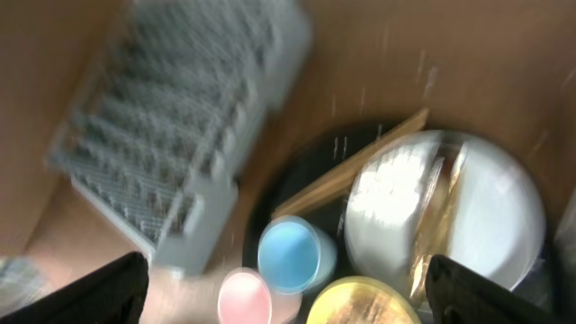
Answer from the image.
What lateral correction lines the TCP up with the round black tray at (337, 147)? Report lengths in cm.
Right 7.2 centimetres
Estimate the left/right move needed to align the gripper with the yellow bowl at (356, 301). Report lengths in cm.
Right 7.9 centimetres
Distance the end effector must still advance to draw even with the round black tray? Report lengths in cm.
32.1 centimetres
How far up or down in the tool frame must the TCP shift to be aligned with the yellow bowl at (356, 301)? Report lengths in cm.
Down 20.7 centimetres
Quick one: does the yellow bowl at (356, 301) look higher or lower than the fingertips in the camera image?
Lower
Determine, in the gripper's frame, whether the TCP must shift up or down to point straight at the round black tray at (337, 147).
Down
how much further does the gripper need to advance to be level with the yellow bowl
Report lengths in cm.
16.0 centimetres
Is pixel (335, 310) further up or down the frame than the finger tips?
Down
